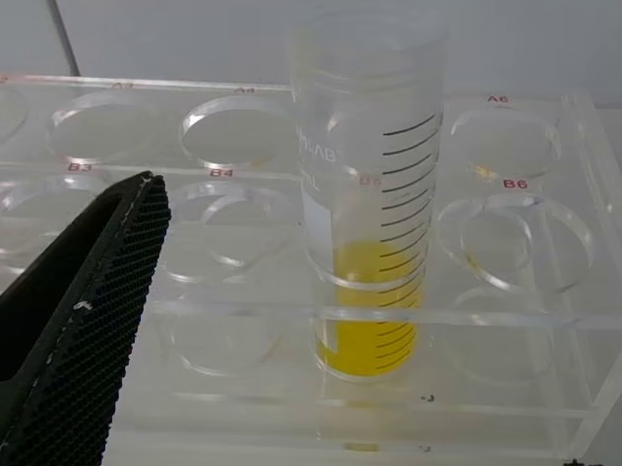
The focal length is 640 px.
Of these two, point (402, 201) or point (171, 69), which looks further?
point (171, 69)

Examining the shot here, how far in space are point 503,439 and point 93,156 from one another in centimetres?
14.0

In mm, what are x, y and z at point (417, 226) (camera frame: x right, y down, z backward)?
(23, -1, -134)

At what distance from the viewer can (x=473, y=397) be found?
0.617ft

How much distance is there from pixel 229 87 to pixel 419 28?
0.125 meters

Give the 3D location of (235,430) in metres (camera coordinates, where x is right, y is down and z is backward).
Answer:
(-0.022, 0.058, -0.192)

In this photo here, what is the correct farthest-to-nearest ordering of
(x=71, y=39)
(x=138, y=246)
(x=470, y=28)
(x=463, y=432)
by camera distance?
(x=71, y=39), (x=470, y=28), (x=463, y=432), (x=138, y=246)

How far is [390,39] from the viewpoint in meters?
0.284

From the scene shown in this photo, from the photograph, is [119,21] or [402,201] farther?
[119,21]

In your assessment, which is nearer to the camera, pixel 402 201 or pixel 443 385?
pixel 402 201

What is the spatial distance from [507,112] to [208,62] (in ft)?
0.543

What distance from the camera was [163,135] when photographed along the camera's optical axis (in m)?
0.180

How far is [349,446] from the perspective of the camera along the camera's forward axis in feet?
0.613

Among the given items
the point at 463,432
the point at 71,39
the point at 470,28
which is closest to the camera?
the point at 463,432

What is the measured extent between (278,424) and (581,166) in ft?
0.370

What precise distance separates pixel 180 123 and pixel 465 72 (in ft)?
0.533

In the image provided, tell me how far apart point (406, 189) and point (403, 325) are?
0.045 metres

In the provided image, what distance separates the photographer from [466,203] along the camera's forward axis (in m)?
0.157

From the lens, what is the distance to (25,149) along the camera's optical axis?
17.8 centimetres

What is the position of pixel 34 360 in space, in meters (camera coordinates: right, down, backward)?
(-0.034, 0.016, -0.083)

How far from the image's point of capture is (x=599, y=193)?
0.151 m

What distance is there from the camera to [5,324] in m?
0.090

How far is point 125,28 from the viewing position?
29.4cm
